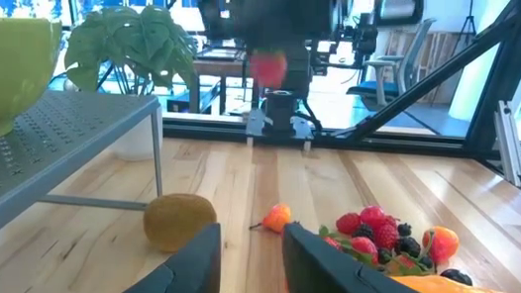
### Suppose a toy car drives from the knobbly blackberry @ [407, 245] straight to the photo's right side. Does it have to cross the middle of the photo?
no

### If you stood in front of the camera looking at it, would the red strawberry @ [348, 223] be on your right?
no

